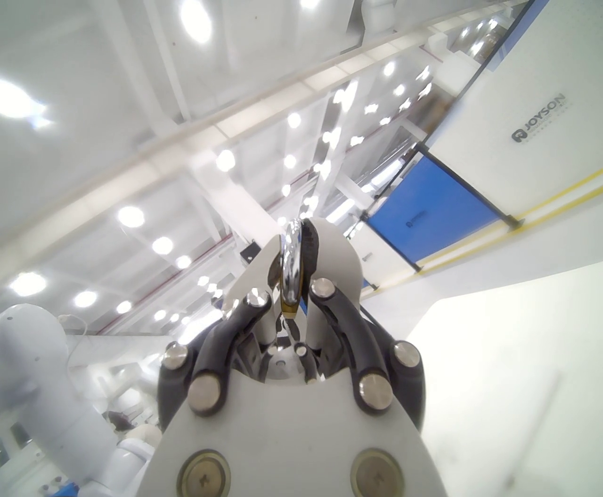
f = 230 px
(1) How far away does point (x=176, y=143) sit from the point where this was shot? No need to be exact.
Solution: 3.0 meters
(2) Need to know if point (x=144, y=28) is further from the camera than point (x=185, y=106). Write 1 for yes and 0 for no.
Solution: 0
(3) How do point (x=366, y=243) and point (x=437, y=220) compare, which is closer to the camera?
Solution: Point (x=437, y=220)
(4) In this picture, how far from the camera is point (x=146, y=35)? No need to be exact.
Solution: 2.2 meters
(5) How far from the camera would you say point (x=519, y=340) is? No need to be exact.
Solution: 0.3 meters
